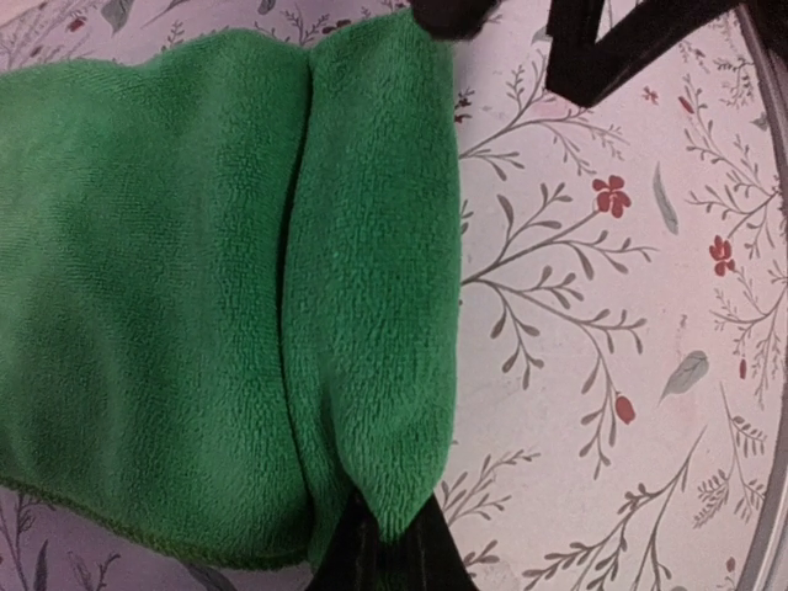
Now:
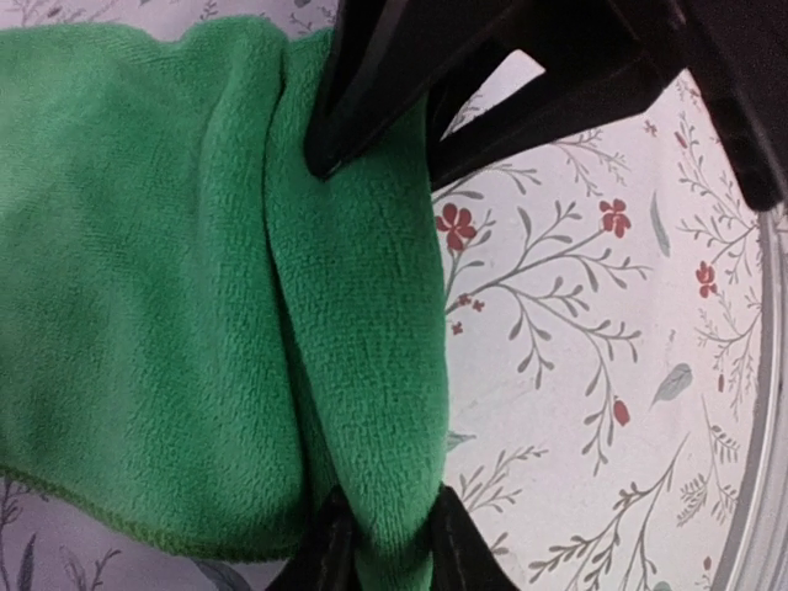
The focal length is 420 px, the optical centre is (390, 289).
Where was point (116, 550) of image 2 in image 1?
[116, 555]
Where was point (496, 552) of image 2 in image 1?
[484, 560]
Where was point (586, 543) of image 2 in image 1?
[588, 550]
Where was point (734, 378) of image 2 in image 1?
[758, 363]
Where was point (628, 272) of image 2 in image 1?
[629, 255]
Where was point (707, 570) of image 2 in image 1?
[730, 572]
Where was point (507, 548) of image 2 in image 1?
[498, 556]
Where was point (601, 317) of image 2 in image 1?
[598, 306]
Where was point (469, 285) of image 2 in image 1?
hidden
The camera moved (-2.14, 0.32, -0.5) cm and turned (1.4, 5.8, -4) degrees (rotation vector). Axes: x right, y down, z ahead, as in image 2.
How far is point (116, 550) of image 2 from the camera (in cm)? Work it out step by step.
Match in image 1: (116, 555)
Lens distortion: too large to triangulate
Estimated depth: about 8.9 cm
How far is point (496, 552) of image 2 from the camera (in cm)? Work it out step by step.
Match in image 1: (484, 560)
Lens distortion: too large to triangulate
Estimated depth: about 11.3 cm
